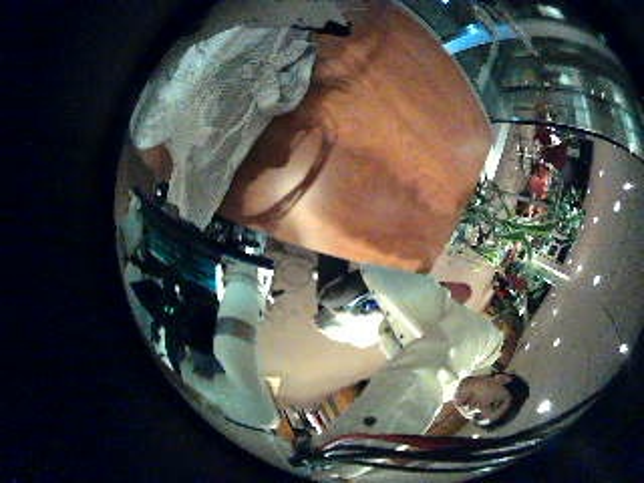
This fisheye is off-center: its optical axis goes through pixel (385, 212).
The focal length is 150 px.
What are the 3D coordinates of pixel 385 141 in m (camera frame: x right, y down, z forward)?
(-0.001, -0.142, 0.286)

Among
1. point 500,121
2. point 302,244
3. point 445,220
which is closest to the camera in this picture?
point 302,244

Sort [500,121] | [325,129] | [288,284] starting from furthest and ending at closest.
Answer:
[288,284]
[500,121]
[325,129]

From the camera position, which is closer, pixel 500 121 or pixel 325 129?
pixel 325 129

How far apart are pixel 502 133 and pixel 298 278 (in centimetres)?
210.9

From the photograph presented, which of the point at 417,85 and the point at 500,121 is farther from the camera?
the point at 500,121

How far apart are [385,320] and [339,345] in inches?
62.78

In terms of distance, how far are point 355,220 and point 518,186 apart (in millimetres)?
4072

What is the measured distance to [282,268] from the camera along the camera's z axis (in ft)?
3.187

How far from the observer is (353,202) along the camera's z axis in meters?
0.293

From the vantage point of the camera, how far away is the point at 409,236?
15.94 inches

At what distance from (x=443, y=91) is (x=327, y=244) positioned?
1.547 feet

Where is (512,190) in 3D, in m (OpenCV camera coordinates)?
(2.747, -0.487, 2.665)

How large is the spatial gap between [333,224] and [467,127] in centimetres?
47.7

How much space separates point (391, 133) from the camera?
0.288 meters

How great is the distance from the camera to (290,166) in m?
0.216

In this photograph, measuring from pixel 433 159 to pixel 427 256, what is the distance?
304 millimetres

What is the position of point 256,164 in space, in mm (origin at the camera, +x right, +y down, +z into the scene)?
(-205, -77, 185)

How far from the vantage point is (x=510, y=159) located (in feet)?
7.477

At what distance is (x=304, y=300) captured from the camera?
1138 millimetres

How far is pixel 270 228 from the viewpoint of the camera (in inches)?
8.87

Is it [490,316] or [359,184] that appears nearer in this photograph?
[359,184]

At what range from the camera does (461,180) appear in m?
0.452
